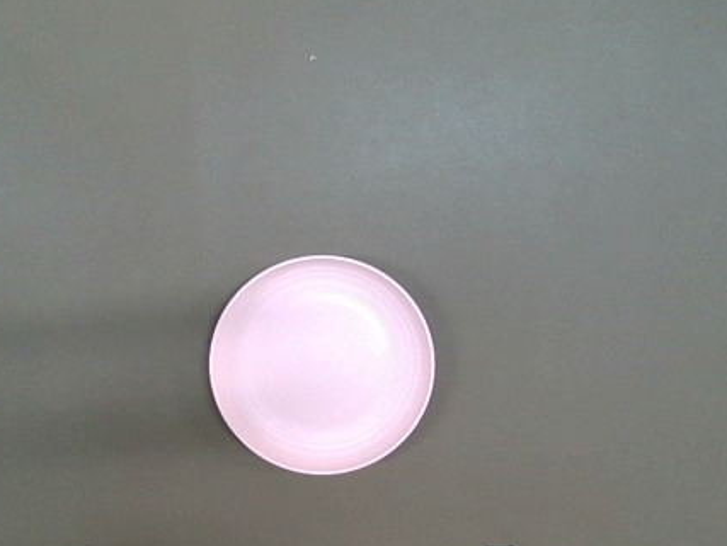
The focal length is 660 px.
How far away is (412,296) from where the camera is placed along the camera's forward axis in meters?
0.593

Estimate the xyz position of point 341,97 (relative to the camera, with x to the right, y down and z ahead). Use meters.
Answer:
(-0.020, -0.149, 0.577)

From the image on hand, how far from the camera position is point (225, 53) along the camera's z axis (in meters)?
0.570

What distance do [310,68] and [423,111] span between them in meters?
0.103

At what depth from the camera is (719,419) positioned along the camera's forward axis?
24.17 inches

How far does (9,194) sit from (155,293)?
0.154 metres

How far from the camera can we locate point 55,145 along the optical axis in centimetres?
57.1

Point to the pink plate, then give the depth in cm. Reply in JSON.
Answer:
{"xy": [322, 366], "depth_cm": 58.6}

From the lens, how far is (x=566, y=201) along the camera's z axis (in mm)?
592

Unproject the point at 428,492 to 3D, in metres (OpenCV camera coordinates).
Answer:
(0.061, 0.207, 0.610)

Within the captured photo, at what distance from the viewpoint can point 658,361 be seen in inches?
23.89

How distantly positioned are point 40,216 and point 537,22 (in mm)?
462

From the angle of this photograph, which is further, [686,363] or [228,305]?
[686,363]

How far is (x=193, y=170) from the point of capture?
57.7 centimetres

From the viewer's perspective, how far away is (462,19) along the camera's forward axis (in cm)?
57.6

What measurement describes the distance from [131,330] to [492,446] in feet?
1.143
